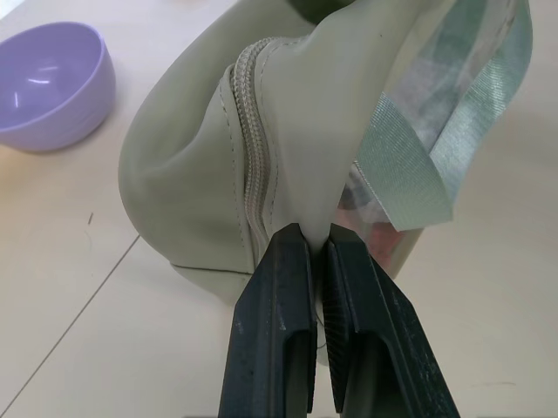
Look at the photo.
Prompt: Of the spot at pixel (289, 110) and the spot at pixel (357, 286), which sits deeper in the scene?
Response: spot at pixel (289, 110)

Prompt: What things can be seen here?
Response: grey-green zippered bag, purple bowl, black gripper fingers, pale surface

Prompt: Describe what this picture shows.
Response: A black gripper pinches a soft grey-green zippered bag above a pale surface, with a purple bowl off to the left.

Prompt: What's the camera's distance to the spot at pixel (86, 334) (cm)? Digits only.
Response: 23.9

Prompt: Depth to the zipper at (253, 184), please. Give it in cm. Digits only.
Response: 10.3

